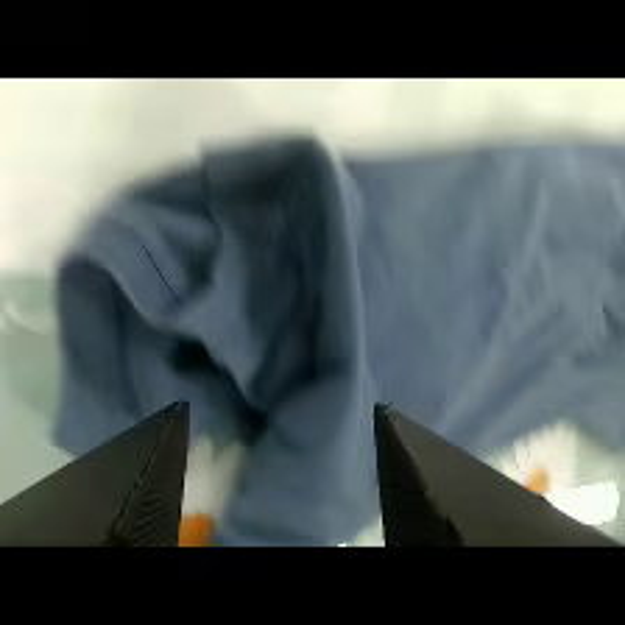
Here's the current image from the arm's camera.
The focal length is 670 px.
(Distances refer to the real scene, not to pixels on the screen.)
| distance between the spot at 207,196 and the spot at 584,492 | 42.3 centimetres |
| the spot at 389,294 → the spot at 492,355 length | 10.9 centimetres |
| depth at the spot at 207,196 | 30.5 centimetres |
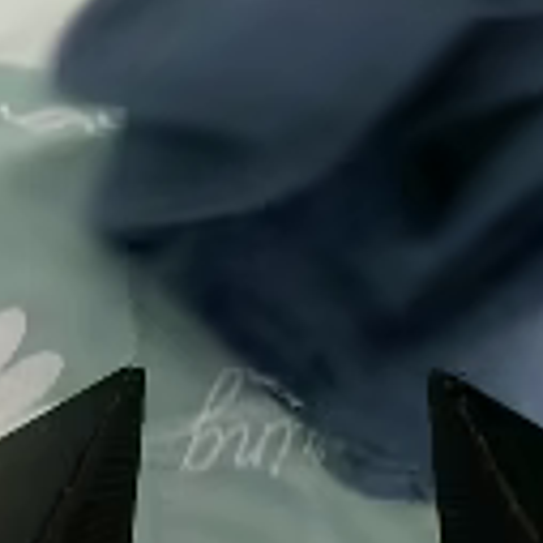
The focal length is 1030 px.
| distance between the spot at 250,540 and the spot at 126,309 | 9.2 centimetres |
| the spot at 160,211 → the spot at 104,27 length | 6.8 centimetres |
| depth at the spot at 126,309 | 35.3 centimetres |
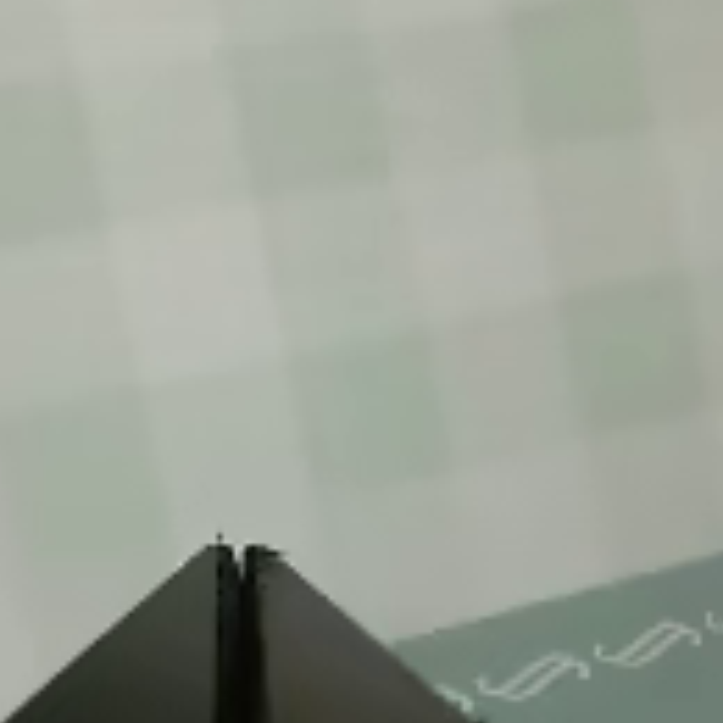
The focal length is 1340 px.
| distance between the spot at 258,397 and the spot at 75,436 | 4.8 centimetres |
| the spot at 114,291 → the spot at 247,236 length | 3.8 centimetres |
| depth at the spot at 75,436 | 32.9 centimetres |
